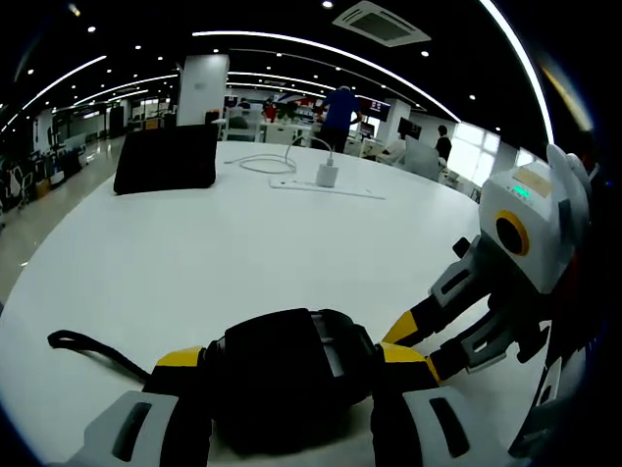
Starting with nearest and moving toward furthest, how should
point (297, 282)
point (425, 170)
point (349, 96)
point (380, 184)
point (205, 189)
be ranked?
point (297, 282) < point (205, 189) < point (380, 184) < point (425, 170) < point (349, 96)

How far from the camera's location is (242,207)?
32.4cm

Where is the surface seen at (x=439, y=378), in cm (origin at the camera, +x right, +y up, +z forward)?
(8.8, -9.4, 9.4)

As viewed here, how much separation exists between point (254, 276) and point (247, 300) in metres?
0.033

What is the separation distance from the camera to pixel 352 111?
2708 mm

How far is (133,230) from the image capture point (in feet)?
0.703

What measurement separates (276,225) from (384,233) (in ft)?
0.611

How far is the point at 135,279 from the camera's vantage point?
0.506 feet

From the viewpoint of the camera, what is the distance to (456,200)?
3.070 ft

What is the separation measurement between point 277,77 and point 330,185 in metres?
6.450

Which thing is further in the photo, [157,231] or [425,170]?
[425,170]

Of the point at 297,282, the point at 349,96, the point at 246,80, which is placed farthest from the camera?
the point at 246,80

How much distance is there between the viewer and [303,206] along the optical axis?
14.61 inches

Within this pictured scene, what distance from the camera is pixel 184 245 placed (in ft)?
0.709

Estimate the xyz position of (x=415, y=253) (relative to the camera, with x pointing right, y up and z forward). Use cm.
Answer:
(17.5, -3.1, 31.6)

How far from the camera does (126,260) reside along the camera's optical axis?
0.552 feet

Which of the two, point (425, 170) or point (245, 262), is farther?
point (425, 170)

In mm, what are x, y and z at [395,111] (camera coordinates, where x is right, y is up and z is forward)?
(2705, 3862, 5357)

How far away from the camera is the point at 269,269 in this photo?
217 millimetres

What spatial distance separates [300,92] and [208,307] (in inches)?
267.69

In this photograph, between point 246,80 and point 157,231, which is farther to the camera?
point 246,80

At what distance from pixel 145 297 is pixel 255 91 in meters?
6.762

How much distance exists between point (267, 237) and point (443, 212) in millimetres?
624
